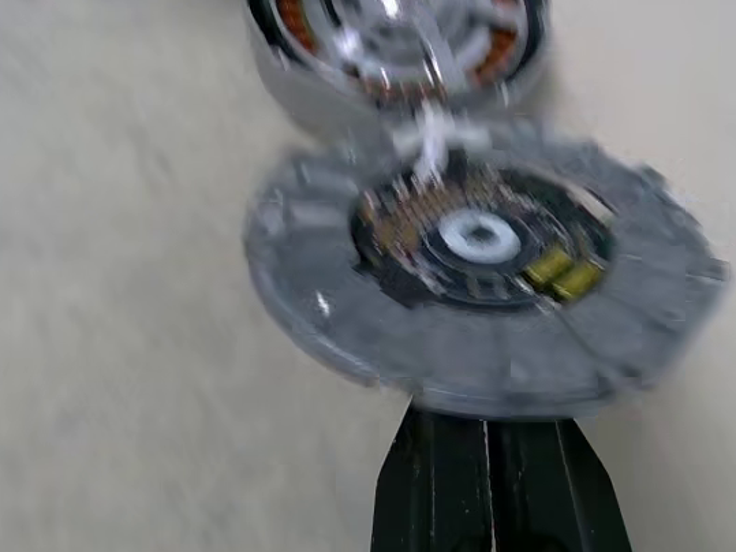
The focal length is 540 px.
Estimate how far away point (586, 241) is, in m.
0.10
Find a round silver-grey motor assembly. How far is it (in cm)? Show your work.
Pixel: (370, 29)
Opposite edges: (251, 38), (546, 38)
Apparent size = 546 - 251 = 295 px
Real size ≈ 8.5 cm
Depth = focal length × real size / apparent size = 540 × 8.5 / 295 = 15.6 cm
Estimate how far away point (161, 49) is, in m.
0.16
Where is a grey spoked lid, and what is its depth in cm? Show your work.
Pixel: (534, 282)
Opposite edges: (266, 306), (707, 247)
Apparent size = √((707 - 266)² + (306 - 247)²) = 445 px
Real size ≈ 7.7 cm
Depth = focal length × real size / apparent size = 540 × 7.7 / 445 = 9.3 cm
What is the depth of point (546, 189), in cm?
11.0
